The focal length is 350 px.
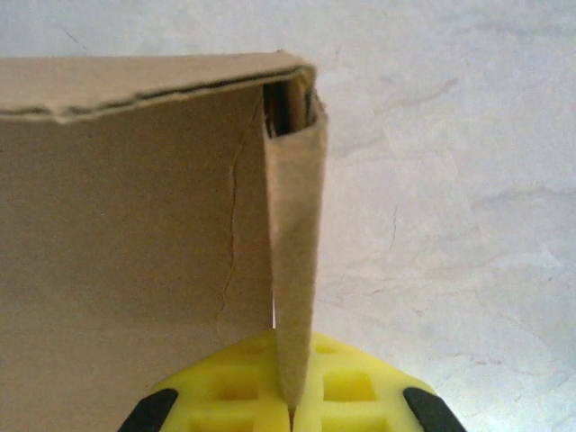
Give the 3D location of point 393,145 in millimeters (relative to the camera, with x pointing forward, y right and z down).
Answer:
(339, 106, -69)

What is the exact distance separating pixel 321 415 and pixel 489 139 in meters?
0.377

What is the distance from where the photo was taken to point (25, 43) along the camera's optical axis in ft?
0.929

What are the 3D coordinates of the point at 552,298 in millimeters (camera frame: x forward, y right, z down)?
(378, 289, 87)

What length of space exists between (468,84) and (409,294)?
21.8cm

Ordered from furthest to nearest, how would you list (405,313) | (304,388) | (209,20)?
(405,313)
(209,20)
(304,388)

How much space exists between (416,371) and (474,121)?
10.15 inches

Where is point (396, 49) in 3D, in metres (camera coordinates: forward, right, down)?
(0.335, 0.107, -0.160)

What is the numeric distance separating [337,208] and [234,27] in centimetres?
18.6

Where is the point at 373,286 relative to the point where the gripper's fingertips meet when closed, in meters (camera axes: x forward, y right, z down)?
(0.250, 0.085, 0.032)

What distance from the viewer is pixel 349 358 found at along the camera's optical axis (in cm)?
7.4

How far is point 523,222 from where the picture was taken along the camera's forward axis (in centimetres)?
36.7

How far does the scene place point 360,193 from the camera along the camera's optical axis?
336 millimetres

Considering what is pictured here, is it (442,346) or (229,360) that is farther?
(442,346)

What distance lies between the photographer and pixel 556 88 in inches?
14.42

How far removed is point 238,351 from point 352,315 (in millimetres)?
281

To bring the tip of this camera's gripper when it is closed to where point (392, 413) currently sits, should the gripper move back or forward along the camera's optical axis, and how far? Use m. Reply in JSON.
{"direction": "back", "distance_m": 0.036}

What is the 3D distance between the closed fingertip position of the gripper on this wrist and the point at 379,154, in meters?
0.277

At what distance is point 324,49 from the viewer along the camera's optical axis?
0.324m

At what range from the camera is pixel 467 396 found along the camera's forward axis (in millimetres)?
366

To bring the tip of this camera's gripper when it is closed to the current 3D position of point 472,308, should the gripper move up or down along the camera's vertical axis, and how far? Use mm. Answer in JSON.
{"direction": "down", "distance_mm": 59}

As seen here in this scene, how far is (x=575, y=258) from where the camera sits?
380 millimetres

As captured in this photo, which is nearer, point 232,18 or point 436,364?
point 232,18

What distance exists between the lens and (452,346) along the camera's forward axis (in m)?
0.360

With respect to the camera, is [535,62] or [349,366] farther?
[535,62]

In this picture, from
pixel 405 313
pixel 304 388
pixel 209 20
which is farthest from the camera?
pixel 405 313

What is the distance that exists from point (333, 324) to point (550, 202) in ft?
0.870
